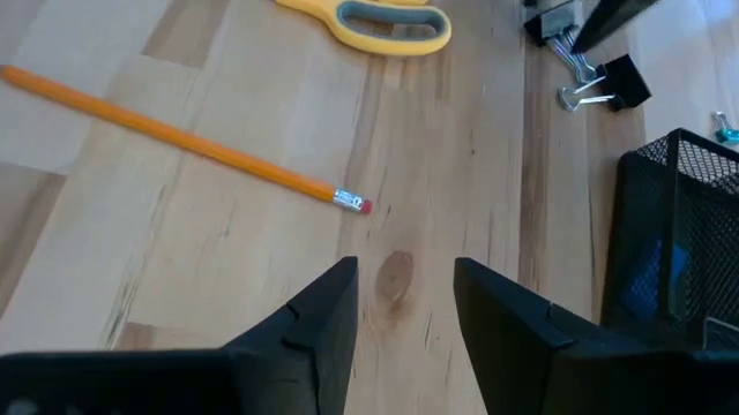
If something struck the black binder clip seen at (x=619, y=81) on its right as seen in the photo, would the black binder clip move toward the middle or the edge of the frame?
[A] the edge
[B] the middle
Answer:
B
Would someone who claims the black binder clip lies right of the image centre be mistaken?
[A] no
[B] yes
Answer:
A
